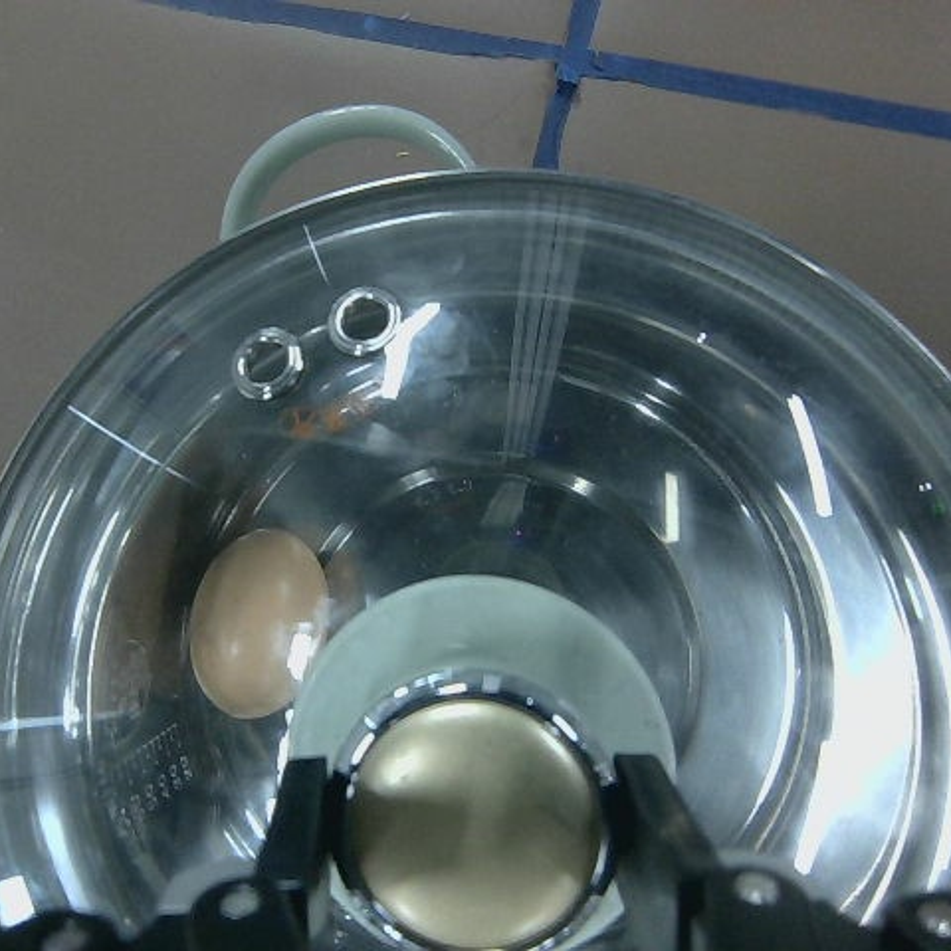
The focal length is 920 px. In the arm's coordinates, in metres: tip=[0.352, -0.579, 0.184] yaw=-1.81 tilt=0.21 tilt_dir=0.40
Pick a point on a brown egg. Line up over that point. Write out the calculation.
Brown egg: at (258, 619)
Going straight down, the gripper lands at: (470, 813)
Error right in the picture ~ -0.067 m
Error up in the picture ~ 0.026 m
Picture right, in the arm's axes = (cos(yaw), sin(yaw)) = (cos(-1.81), sin(-1.81)) = (-0.237, -0.972)
Picture up, in the arm's axes = (-sin(yaw), cos(yaw)) = (0.972, -0.237)
Move = error right * picture right + error up * picture up = -0.067 * (-0.237, -0.972) + 0.026 * (0.972, -0.237) = (0.041, 0.059) m
Goal = tip + move = (0.352, -0.579) + (0.041, 0.059) = (0.393, -0.520) m
Distance to move = sqrt(0.041**2 + 0.059**2) = 0.072 m
Lined up before moving (within 0.02 m)? 0.072 >= 0.02, so no
